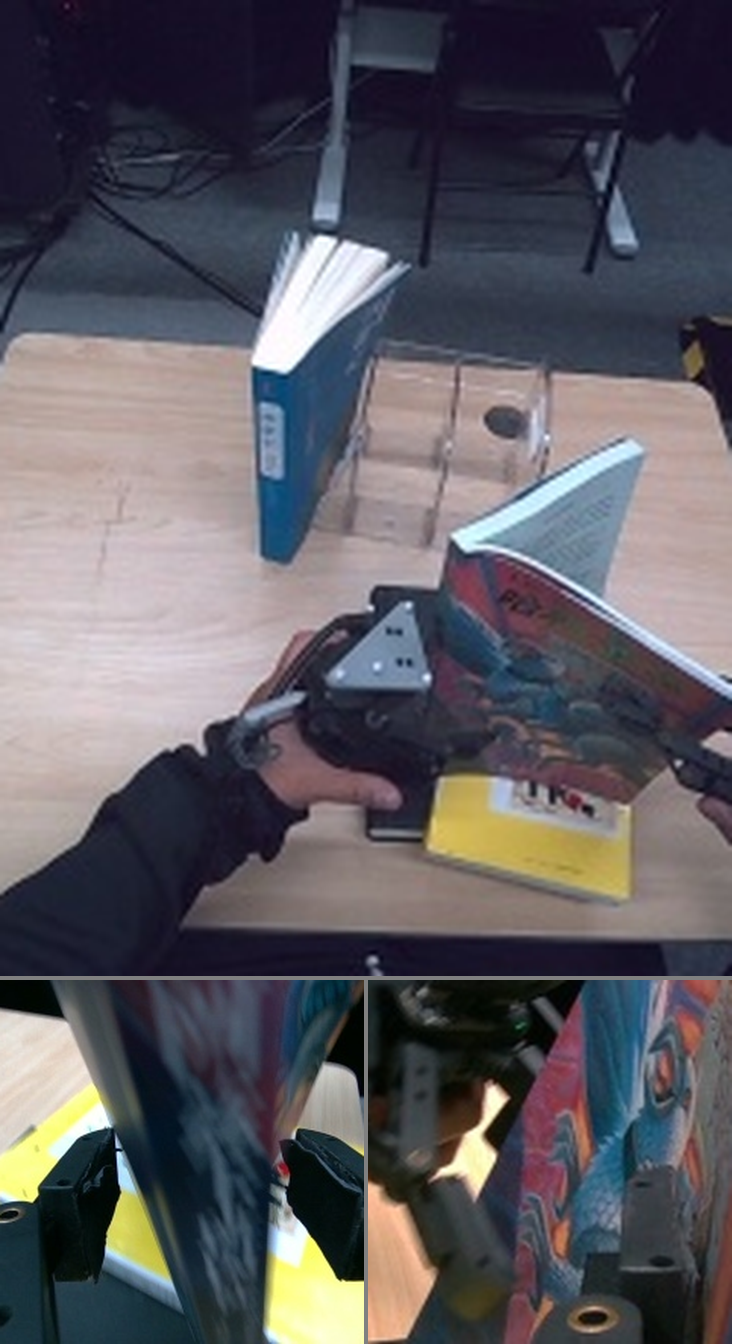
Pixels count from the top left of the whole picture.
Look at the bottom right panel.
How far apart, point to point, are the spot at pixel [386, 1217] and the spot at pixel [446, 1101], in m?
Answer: Approximately 0.184 metres.
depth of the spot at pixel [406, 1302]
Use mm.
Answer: Looks like 345 millimetres.
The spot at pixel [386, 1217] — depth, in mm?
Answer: Around 399 millimetres.
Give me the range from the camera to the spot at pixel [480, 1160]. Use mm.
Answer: 474 millimetres from the camera.
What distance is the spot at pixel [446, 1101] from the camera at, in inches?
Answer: Looks like 9.2 inches.
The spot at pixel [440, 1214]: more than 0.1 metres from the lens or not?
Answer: Yes
